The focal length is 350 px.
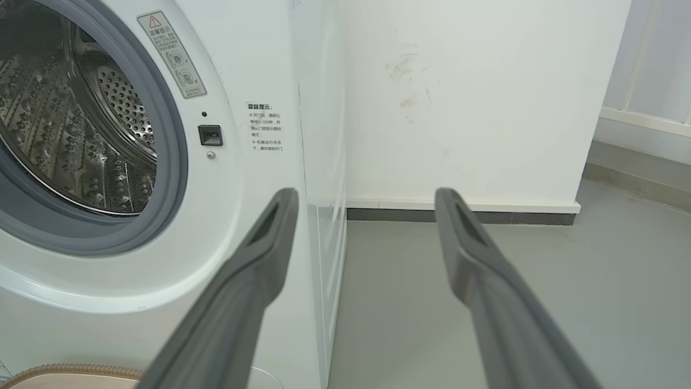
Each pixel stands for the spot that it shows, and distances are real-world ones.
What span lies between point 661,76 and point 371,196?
1230 mm

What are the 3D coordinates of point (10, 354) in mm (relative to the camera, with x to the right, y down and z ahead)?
(-547, 262, 580)

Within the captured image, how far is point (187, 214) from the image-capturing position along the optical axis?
0.434 metres

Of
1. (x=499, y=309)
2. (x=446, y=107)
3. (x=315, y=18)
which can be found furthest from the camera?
(x=446, y=107)

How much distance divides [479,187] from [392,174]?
265 millimetres

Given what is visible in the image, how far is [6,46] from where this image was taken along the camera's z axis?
51.0 cm

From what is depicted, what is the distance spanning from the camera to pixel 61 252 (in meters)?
0.481

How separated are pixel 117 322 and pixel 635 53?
180.4 centimetres

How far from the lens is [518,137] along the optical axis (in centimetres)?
95.8

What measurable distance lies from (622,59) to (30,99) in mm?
1818

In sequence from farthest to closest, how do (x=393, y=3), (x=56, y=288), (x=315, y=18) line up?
1. (x=393, y=3)
2. (x=56, y=288)
3. (x=315, y=18)

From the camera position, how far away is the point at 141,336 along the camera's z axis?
52.0cm

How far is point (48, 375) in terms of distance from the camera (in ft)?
1.700

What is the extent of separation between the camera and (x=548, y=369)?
0.206 ft

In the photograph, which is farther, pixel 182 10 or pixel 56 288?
pixel 56 288

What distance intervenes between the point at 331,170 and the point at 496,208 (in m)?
0.672

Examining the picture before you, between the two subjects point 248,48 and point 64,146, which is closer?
point 248,48

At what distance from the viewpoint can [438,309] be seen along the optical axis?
2.619 feet

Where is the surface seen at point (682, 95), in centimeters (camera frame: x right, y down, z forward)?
(127.4, -37.1, 120.6)

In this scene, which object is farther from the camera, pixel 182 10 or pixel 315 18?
pixel 315 18

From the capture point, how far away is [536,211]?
1.041 metres

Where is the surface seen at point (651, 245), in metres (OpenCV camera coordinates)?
(0.885, 0.150, 0.956)

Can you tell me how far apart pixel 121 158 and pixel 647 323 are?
122.4 cm
